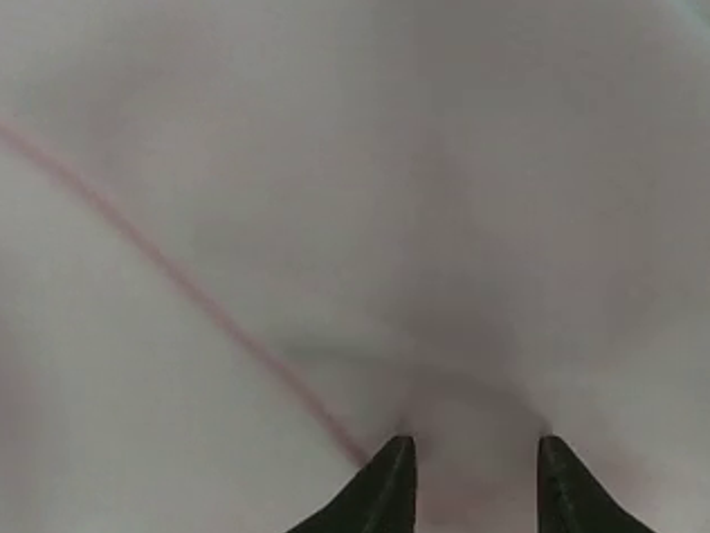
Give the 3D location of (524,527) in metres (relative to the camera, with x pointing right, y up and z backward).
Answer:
(0.033, -0.050, -0.165)

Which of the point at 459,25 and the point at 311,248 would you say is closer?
the point at 459,25

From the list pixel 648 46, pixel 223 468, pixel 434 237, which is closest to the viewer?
pixel 648 46

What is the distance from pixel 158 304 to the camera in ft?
0.496

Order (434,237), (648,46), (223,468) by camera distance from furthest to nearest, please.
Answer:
(223,468), (434,237), (648,46)

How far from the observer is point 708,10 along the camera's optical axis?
0.112 meters

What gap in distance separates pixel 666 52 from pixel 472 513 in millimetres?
93

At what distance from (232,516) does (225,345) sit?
3.7 cm

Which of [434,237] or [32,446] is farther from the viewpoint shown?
[32,446]

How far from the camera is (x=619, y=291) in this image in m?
0.134

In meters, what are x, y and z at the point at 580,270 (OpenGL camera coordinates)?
(0.035, -0.001, -0.133)

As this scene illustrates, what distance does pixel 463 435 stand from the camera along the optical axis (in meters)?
0.154

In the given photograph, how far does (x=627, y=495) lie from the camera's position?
0.152 m

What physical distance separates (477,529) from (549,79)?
0.091 metres

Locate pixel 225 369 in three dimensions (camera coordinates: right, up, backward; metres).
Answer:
(-0.022, -0.018, -0.155)

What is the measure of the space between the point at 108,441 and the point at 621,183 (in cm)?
10.3

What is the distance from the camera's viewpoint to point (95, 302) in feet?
0.503

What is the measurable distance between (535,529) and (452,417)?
1.31 inches

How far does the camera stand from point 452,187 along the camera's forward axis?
0.130 m

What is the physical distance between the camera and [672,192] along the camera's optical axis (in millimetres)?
124

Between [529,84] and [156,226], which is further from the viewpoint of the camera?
[156,226]

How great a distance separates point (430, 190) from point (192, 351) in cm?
5.2

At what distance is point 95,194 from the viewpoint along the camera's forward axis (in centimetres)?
14.3
